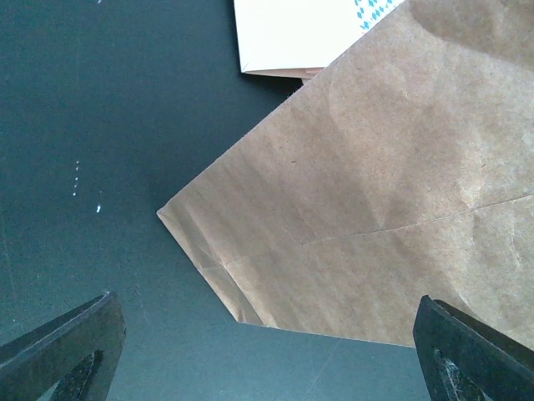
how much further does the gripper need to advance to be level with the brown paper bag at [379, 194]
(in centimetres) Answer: 3.3 centimetres
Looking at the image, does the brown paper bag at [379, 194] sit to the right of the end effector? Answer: yes
